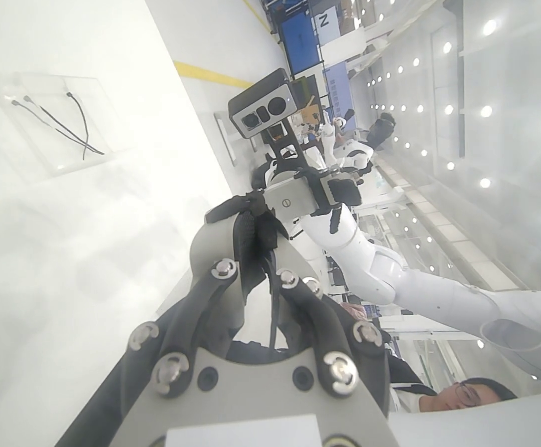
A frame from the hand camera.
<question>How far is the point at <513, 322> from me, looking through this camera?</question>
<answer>0.386 m</answer>
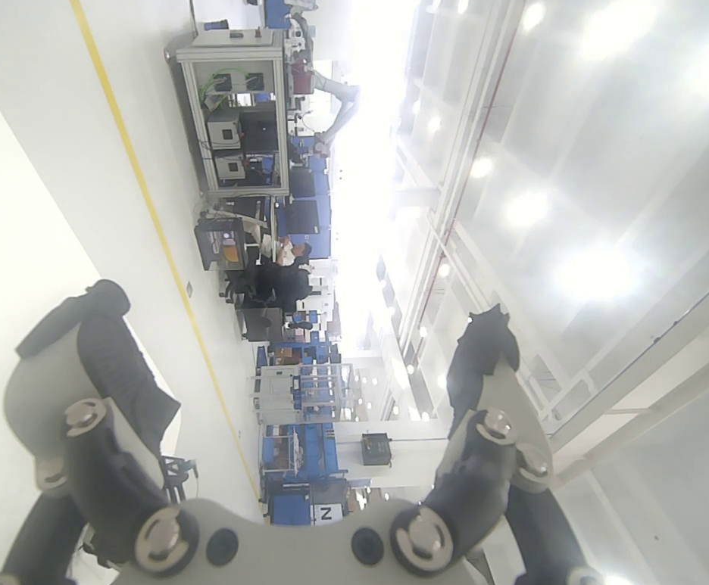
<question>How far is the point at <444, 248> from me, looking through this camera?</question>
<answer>6.800 m</answer>
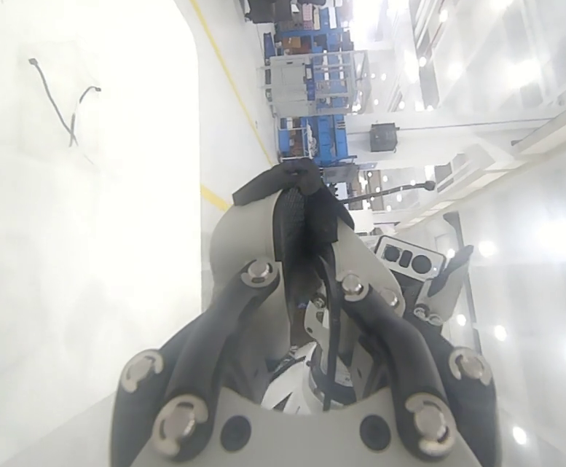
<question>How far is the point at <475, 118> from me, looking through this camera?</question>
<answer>5.469 m</answer>
